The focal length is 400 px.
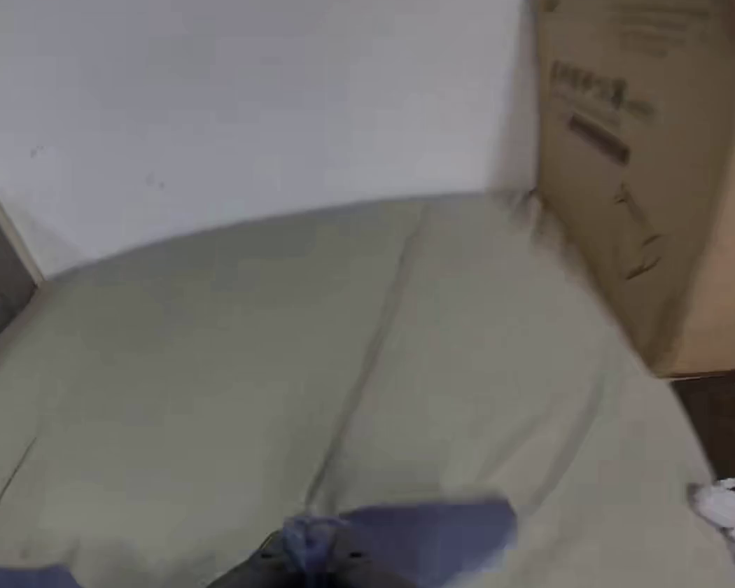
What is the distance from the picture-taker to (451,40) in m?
0.739

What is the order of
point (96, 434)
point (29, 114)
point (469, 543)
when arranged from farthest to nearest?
1. point (29, 114)
2. point (96, 434)
3. point (469, 543)

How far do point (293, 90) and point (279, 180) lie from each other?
0.727ft

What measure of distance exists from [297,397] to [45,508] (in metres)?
0.386

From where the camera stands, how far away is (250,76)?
0.784 m

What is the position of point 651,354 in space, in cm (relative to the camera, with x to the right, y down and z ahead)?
(37.8, 5.9, 44.3)

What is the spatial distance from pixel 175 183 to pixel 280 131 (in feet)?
1.009

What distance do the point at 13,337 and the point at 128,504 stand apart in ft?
2.610

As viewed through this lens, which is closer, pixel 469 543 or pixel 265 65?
pixel 469 543

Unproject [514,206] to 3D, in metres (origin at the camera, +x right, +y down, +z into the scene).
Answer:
(0.324, -0.198, 0.841)

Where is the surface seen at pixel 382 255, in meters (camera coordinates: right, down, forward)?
(0.028, -0.071, 0.728)

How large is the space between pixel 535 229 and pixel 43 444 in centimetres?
95.5

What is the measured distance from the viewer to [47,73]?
2.307 feet

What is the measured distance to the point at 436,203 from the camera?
888 millimetres

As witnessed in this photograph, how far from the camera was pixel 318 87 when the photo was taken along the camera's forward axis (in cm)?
80.5

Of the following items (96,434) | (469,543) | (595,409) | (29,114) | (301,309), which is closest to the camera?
(469,543)

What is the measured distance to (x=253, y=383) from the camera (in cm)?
50.0

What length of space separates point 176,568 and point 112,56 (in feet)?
3.395

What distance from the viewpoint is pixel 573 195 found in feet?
2.256

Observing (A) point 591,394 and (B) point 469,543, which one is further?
(A) point 591,394

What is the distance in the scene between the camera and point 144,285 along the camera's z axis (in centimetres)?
80.0

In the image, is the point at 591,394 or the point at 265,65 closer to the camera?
the point at 591,394

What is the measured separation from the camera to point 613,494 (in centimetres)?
31.7
